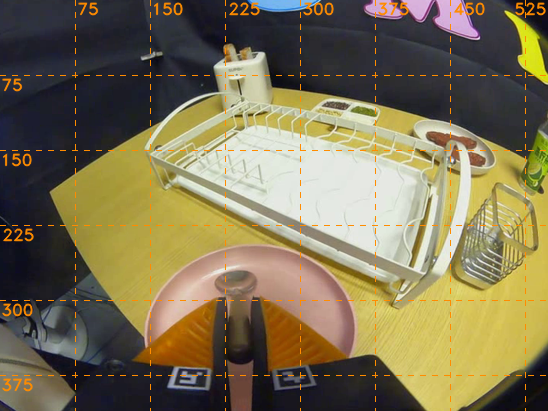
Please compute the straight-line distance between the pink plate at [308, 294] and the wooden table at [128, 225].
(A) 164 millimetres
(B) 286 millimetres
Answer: B
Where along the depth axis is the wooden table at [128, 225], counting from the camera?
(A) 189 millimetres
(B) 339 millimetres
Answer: B
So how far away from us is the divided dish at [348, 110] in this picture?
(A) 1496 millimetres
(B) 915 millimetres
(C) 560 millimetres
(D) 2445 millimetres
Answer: C
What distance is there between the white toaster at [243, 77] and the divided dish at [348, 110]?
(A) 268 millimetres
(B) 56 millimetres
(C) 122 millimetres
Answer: A
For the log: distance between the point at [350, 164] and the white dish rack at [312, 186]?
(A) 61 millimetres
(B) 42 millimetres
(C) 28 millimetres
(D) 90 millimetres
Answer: D
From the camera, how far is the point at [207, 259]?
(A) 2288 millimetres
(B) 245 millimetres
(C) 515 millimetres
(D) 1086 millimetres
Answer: B
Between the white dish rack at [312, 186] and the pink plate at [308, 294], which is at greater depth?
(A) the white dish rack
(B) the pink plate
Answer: A
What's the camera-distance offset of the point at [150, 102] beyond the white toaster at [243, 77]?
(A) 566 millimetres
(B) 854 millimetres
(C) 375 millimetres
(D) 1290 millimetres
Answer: C
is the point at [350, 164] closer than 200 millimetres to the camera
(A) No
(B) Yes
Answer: A
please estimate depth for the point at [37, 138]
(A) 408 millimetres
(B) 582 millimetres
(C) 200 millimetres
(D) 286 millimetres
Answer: B
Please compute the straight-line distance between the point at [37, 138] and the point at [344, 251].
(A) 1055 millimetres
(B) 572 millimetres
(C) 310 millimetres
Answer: A
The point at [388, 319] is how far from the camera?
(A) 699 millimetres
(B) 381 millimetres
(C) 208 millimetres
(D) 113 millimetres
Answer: C
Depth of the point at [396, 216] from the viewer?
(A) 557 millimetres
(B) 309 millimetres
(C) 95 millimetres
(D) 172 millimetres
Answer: B
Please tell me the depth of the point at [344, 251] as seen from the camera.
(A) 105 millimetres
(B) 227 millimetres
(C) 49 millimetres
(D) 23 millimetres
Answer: B
